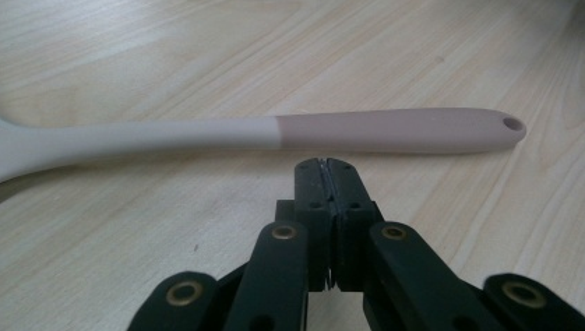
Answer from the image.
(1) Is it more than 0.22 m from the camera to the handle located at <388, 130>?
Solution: No.
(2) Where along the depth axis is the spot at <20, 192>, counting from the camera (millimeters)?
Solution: 113
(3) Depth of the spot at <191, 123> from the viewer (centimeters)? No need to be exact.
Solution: 12
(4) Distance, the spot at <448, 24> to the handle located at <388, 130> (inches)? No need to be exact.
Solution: 5
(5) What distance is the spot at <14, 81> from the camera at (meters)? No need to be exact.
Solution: 0.13
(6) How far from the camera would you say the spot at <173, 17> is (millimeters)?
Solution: 166
